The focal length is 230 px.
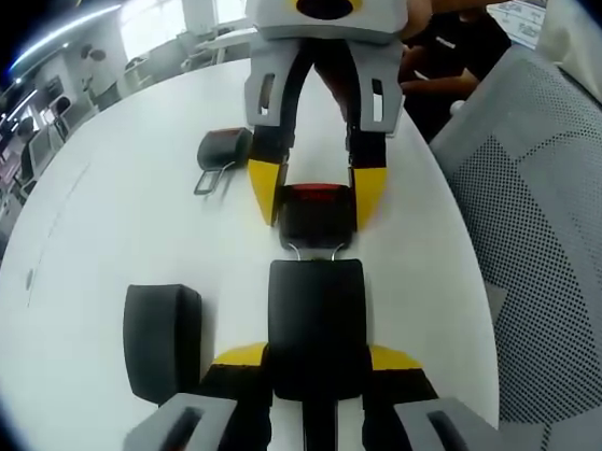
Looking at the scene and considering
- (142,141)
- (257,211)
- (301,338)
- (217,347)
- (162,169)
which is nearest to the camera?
(301,338)

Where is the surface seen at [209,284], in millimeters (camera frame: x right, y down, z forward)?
(-64, 41, 147)

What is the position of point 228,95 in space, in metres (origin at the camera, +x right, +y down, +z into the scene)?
(-0.125, -0.223, 0.331)

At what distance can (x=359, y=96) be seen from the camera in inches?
4.78

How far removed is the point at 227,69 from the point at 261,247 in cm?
51.0

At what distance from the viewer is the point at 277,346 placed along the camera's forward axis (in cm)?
9.8

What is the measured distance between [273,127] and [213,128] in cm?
17.5

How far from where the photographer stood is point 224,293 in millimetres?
144

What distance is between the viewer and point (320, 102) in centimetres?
29.4

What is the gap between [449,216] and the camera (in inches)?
6.87

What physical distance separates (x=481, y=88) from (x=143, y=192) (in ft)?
1.246

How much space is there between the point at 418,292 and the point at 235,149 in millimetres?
195

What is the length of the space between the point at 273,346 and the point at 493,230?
208mm

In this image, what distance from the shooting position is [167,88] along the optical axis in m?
0.428

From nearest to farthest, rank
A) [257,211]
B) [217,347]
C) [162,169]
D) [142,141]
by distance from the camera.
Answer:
[217,347] < [257,211] < [162,169] < [142,141]

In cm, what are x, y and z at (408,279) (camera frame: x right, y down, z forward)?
(7.5, 3.7, 14.4)

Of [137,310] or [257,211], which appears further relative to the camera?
[257,211]

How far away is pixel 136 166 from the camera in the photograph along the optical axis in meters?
0.237

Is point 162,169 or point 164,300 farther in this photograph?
point 162,169

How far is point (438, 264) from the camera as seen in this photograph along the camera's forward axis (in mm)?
150

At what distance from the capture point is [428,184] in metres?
0.197

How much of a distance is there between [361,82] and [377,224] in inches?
4.18

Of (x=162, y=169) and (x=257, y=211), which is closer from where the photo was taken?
(x=257, y=211)
